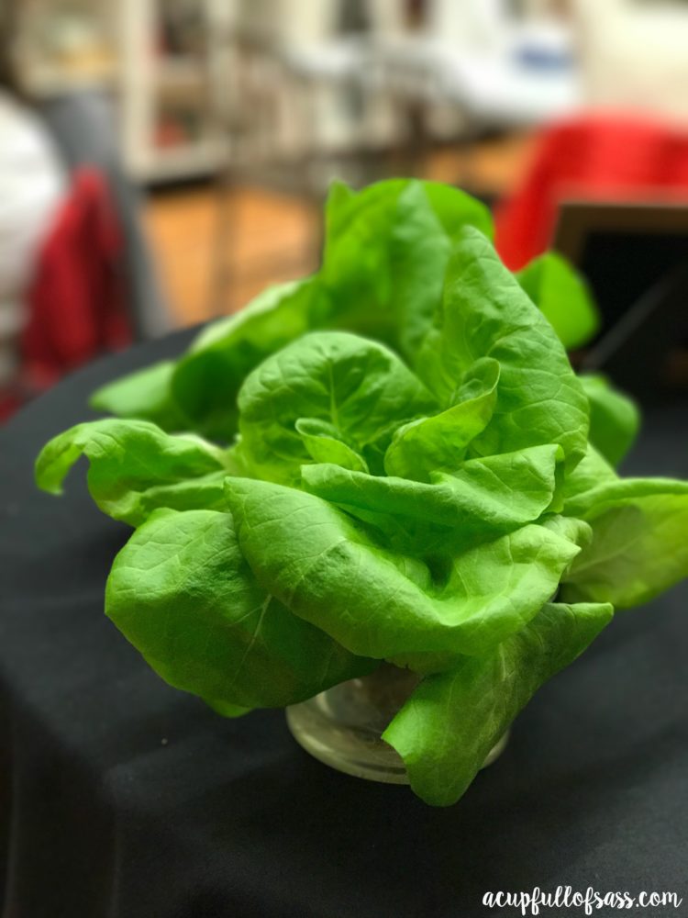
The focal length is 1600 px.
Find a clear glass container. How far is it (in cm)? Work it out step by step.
Position in the image: (360, 724)
Endpoints: (288, 722), (506, 733)
Size in pixels = √((506 − 288)² + (733 − 722)²) = 218 px
Actual size ≈ 8.3 cm
Distance = focal length × actual size ÷ size in pixels = 1600 × 8.3 ÷ 218 = 60.9 cm
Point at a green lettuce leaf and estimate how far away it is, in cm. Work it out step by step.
Position in the image: (389, 577)
Endpoints: (240, 544), (540, 605)
Size in pixels = √((540 − 240)² + (605 − 544)²) = 306 px
Actual size ≈ 10.6 cm
Distance = focal length × actual size ÷ size in pixels = 1600 × 10.6 ÷ 306 = 55.4 cm
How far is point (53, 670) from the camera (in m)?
0.639
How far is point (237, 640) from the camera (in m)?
0.569
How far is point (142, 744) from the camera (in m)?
0.614
